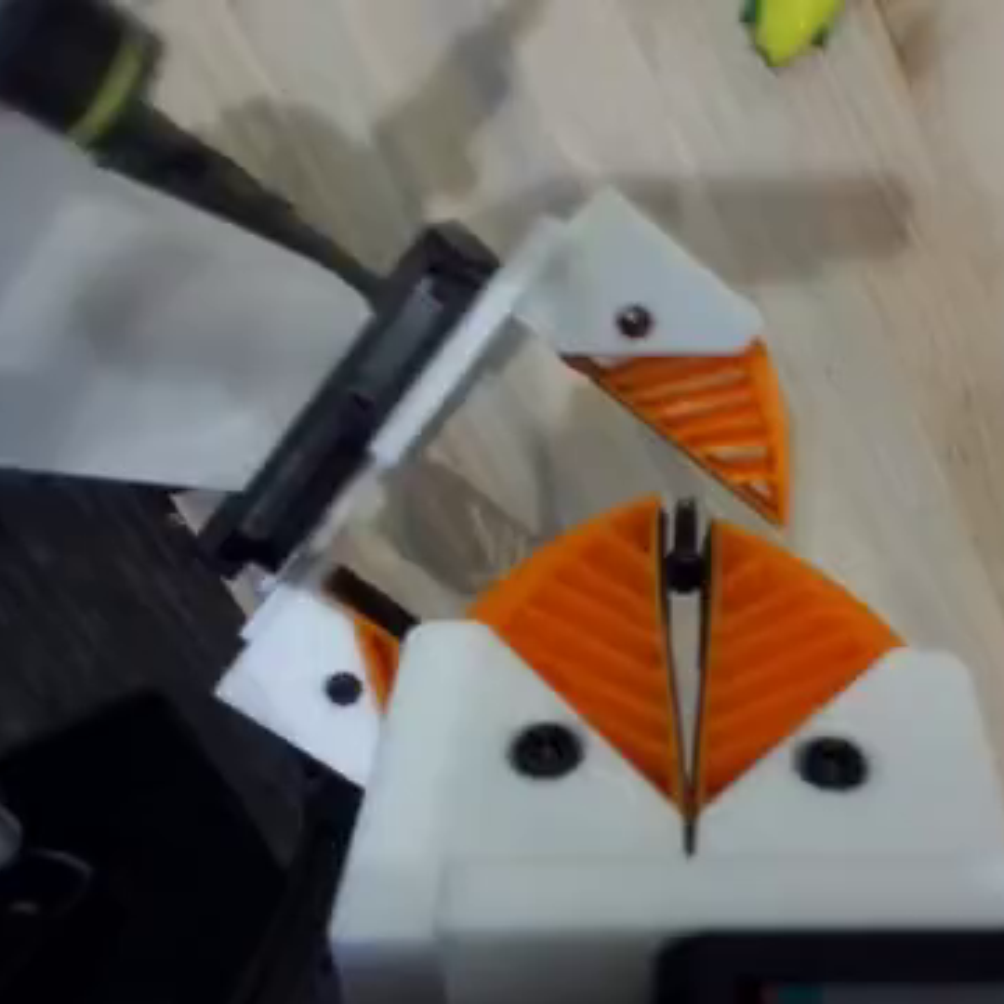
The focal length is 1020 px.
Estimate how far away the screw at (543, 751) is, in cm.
14.0
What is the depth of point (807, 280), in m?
0.435
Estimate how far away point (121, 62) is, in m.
0.138
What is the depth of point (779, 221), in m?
0.429
